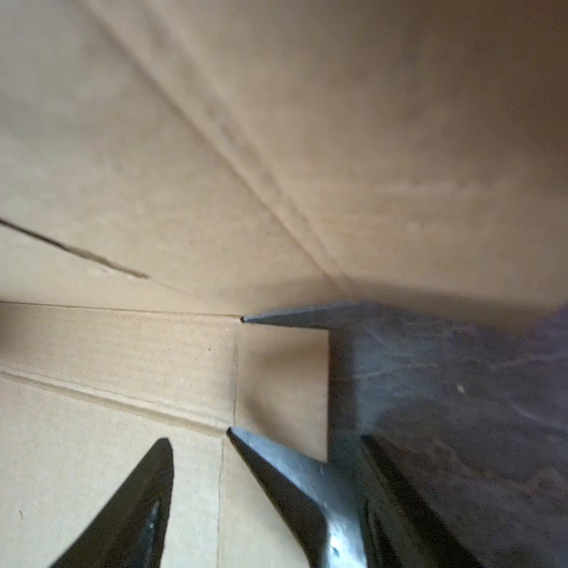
### The cardboard located at [45, 429] sideways from the fingers: how far, in cm? Return JSON. Positive means right.
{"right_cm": -11.4}

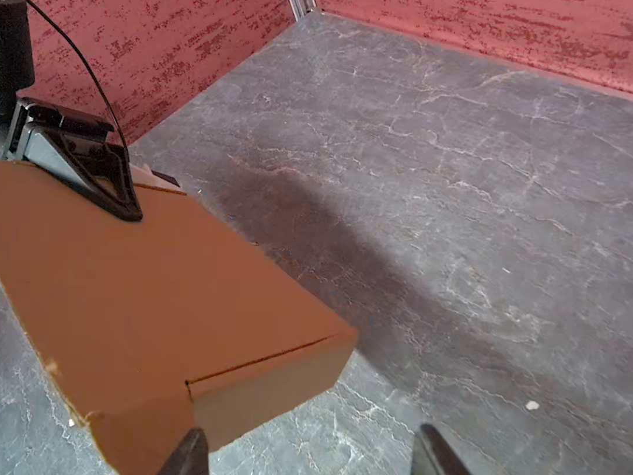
### The cardboard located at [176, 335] sideways from the fingers: how far, in cm? Return JSON. Use signs: + is right.
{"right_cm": -5.3}

